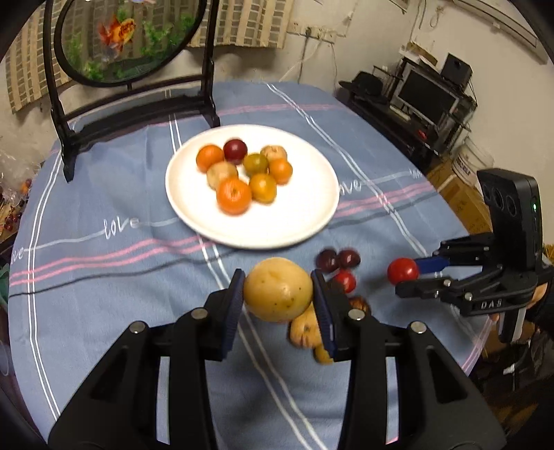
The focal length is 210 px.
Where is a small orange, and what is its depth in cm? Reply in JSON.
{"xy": [233, 192], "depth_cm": 25.2}
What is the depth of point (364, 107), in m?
1.078
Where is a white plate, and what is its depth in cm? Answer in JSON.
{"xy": [304, 205], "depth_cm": 31.1}
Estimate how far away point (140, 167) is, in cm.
30.1
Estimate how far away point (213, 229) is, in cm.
25.0
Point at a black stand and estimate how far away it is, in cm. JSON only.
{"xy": [106, 125], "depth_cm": 30.5}
